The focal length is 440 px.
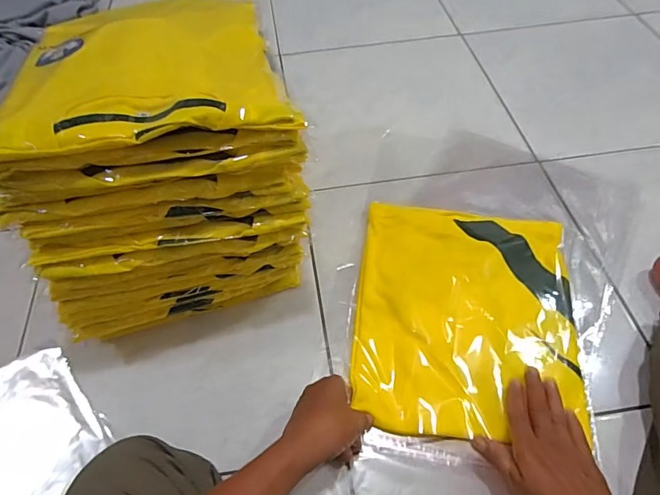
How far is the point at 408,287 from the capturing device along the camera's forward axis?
0.603 meters

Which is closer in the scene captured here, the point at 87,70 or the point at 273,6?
the point at 87,70

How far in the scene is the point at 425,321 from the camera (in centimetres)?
57.4

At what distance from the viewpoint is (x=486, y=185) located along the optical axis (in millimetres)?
747

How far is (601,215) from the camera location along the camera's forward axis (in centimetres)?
69.2

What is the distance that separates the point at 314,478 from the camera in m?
0.486

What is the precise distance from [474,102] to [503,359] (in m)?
0.526

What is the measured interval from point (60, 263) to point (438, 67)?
815 mm

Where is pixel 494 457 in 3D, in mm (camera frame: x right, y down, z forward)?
(165, 210, 445)

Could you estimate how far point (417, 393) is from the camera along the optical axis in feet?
1.738

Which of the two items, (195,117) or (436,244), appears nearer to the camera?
(195,117)

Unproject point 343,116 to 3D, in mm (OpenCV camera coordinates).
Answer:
(26, -250, 844)

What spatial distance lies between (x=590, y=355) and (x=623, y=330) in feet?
0.207

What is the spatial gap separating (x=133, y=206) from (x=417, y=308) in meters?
0.365

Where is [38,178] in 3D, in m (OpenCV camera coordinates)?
(-0.254, -0.060, 0.380)

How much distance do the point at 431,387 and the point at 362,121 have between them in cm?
50.5

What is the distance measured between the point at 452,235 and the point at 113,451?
0.496 meters

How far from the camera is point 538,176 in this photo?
751 mm

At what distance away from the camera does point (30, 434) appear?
20.43 inches

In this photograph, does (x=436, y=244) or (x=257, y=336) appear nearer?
(x=257, y=336)

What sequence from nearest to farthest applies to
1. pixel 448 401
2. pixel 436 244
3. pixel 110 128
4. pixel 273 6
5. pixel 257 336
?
1. pixel 110 128
2. pixel 448 401
3. pixel 257 336
4. pixel 436 244
5. pixel 273 6

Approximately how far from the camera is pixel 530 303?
0.583 meters

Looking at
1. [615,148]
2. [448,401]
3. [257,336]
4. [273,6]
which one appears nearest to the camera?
[448,401]
